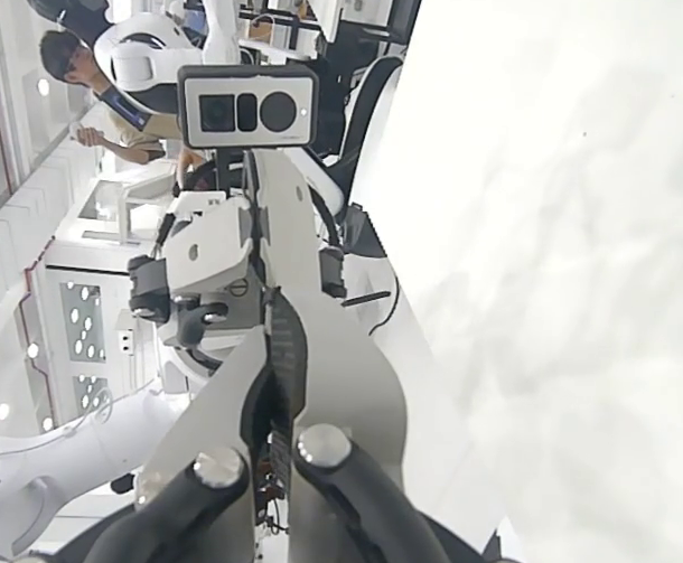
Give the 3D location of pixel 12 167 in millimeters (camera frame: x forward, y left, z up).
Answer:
(5272, 3600, 1246)

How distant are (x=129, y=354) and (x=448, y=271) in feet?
19.192

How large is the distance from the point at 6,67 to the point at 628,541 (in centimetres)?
632.4

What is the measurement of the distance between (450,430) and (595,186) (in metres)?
1.691

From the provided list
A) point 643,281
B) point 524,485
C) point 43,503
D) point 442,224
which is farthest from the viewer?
point 43,503

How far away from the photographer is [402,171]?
551 millimetres

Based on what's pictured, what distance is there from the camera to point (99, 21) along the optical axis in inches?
64.51

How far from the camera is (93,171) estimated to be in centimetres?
593.7

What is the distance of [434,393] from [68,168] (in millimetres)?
5347

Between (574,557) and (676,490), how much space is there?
0.223 feet

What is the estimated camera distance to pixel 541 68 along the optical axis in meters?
0.342

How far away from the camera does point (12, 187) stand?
5.353 metres

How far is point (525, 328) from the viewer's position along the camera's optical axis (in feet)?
1.038

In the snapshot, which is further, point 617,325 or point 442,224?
point 442,224

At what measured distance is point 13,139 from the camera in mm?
5203

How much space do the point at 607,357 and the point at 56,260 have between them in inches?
238.37

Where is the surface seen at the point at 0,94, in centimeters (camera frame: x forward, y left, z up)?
(499.4, 350.2, 191.3)

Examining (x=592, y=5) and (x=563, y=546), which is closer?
(x=563, y=546)

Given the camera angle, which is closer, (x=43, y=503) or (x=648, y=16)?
(x=648, y=16)

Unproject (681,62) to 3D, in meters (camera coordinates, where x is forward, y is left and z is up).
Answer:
(0.245, -0.143, 0.090)

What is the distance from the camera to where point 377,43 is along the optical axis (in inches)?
102.67

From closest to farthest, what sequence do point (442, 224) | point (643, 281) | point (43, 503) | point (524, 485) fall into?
1. point (643, 281)
2. point (524, 485)
3. point (442, 224)
4. point (43, 503)

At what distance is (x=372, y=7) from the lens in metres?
2.948
